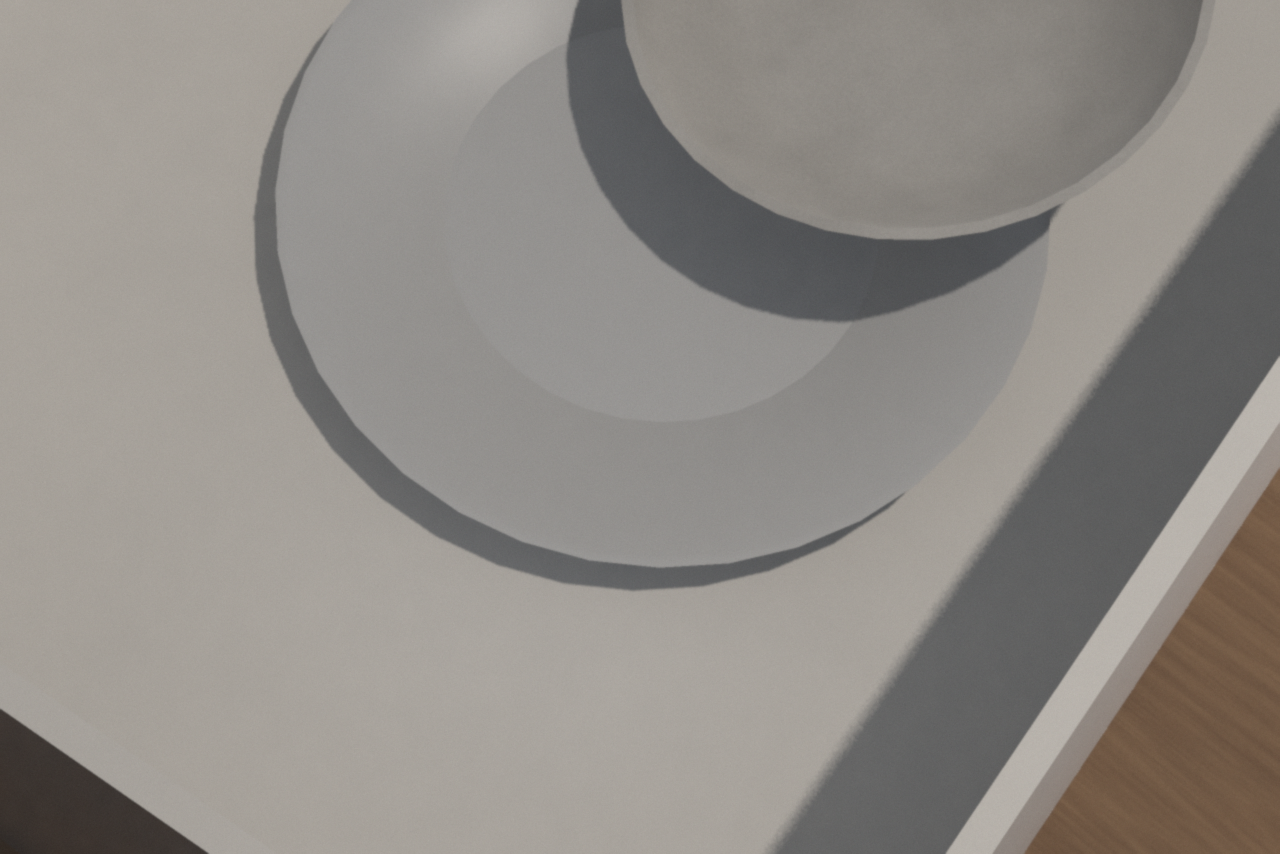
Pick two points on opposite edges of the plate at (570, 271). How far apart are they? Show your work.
Real span: about 18.4 cm
Endpoints: (284, 132), (947, 454)
Span in pixels = sqrt((947 - 284)^2 + (454 - 132)^2) = 737 px
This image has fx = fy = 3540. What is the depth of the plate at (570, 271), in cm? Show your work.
Distance = focal length * real span / span in pixels = 3540 * 18.4 / 737 = 88.4 cm
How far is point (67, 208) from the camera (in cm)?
89.4
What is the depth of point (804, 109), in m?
0.887
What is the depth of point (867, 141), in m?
0.882
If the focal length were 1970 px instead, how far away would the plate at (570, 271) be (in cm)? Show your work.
Distance = focal length * real span / span in pixels = 1970 * 18.4 / 737 = 49.2 cm
